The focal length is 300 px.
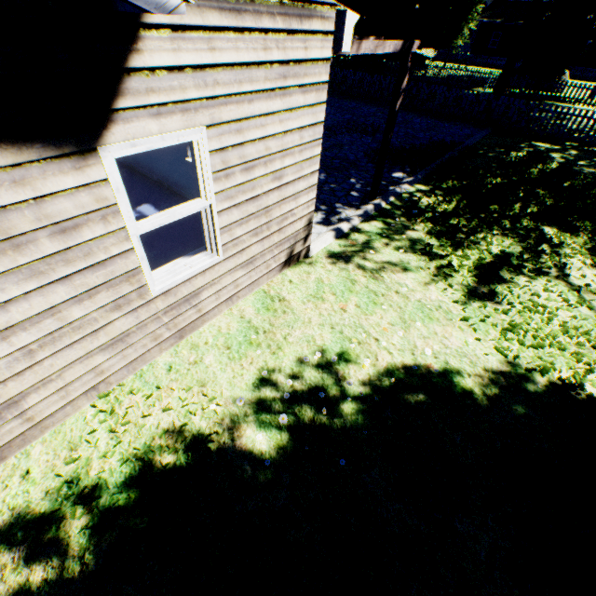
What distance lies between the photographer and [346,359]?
13.6ft

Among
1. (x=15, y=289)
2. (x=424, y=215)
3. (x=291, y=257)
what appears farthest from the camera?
(x=424, y=215)

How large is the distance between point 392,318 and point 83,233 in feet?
13.5

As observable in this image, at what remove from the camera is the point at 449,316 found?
489cm

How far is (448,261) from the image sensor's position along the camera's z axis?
19.6ft

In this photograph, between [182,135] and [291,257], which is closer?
[182,135]

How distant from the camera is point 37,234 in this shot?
2299 millimetres

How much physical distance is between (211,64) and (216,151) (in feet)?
2.41

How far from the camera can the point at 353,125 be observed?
1328cm

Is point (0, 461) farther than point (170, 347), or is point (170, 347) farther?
point (170, 347)

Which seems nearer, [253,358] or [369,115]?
[253,358]

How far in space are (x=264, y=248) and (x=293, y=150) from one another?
1.45 metres

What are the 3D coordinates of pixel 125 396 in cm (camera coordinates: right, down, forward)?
(-206, 117, 355)

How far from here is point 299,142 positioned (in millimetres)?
4141

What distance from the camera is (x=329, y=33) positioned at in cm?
363

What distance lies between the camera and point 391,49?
17.4 feet

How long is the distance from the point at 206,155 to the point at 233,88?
70cm

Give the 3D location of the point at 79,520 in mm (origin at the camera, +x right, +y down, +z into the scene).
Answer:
(-1968, 2002, 2686)

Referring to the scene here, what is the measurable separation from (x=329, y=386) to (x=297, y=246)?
105 inches

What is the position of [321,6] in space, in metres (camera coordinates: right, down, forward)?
(0.26, -3.21, 3.28)

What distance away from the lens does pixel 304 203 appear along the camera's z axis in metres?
4.94

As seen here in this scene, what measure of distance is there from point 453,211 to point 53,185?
805 cm

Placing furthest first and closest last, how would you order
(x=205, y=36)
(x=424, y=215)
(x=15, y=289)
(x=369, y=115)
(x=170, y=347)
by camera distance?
(x=369, y=115) → (x=424, y=215) → (x=170, y=347) → (x=205, y=36) → (x=15, y=289)
